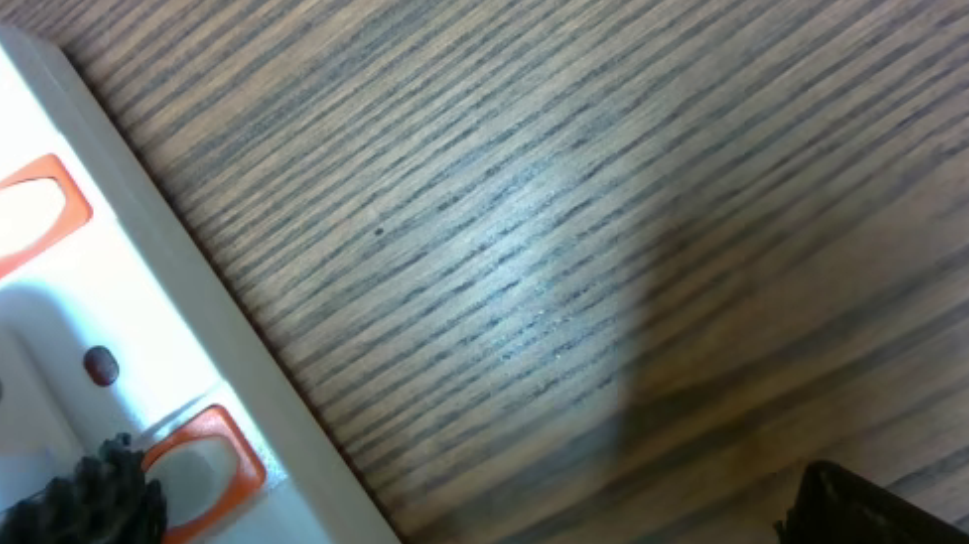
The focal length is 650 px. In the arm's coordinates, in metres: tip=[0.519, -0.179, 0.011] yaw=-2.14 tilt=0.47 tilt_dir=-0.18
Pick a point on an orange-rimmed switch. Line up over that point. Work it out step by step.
Orange-rimmed switch: pixel (197, 467)
Spot straight below the gripper: (504, 453)
Gap right in the picture ≈ -0.048 m
Gap up in the picture ≈ 0.000 m
Picture right, in the arm's axes = (cos(yaw), sin(yaw)) = (cos(-2.14), sin(-2.14)) = (-0.539, -0.842)
Picture up, in the arm's axes = (-sin(yaw), cos(yaw)) = (0.842, -0.539)
Move = gap right × picture right + gap up × picture up = -0.048 × (-0.539, -0.842) + 0.000 × (0.842, -0.539) = (0.026, 0.040) m
Goal = tip + move = (0.519, -0.179) + (0.026, 0.040) = (0.545, -0.139) m
Length of the move = √(0.026² + 0.040²) = 0.048 m
Lined up to begin with (within 0.02 m)? 0.048 ≥ 0.02, so no
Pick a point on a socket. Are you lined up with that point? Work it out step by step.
Socket: pixel (96, 358)
Spot straight below the gripper: (504, 453)
Gap right in the picture ≈ -0.066 m
Gap up in the picture ≈ 0.017 m
Picture right, in the arm's axes = (cos(yaw), sin(yaw)) = (cos(-2.14), sin(-2.14)) = (-0.539, -0.842)
Picture up, in the arm's axes = (-sin(yaw), cos(yaw)) = (0.842, -0.539)
Move = gap right × picture right + gap up × picture up = -0.066 × (-0.539, -0.842) + 0.017 × (0.842, -0.539) = (0.050, 0.046) m
Goal = tip + move = (0.519, -0.179) + (0.050, 0.046) = (0.569, -0.133) m
Length of the move = √(0.050² + 0.046²) = 0.068 m
Lined up (within 0.02 m)? 0.068 ≥ 0.02, so no
